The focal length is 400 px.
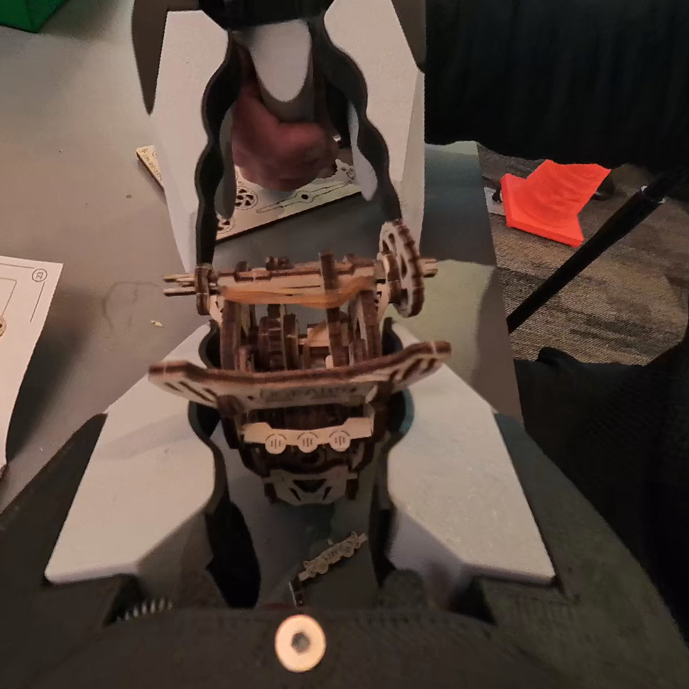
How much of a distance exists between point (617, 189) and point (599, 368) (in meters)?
2.061

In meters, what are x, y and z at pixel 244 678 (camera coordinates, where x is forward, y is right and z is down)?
(0.043, -0.012, 0.038)

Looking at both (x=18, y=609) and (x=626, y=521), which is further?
(x=626, y=521)

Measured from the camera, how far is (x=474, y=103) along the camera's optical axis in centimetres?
25.6

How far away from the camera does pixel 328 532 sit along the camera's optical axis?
0.166 metres

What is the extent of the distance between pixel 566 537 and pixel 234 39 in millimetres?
205

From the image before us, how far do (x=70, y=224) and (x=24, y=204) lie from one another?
0.092 feet

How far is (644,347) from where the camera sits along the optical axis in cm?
139.1

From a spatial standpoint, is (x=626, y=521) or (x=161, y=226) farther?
(x=161, y=226)

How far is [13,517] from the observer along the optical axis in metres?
0.061

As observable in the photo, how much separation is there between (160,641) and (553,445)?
9.27 inches

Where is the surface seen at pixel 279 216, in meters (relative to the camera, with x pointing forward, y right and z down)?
(0.257, -0.044, -0.080)

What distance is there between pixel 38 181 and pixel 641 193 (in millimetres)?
685

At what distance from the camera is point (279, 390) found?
0.287 feet

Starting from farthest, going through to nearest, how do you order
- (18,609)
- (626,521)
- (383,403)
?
(626,521), (383,403), (18,609)

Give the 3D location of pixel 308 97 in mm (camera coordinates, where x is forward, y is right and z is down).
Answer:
(182, -18, -108)

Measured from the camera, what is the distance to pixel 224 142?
0.171 m

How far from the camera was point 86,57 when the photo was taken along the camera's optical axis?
0.298 meters

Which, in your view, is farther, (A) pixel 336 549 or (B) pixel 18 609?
(A) pixel 336 549

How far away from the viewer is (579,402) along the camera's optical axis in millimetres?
263

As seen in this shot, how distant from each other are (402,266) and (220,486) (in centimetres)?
8.1

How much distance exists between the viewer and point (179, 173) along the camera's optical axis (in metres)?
0.134

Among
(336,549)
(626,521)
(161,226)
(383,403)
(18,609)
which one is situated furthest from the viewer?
(161,226)
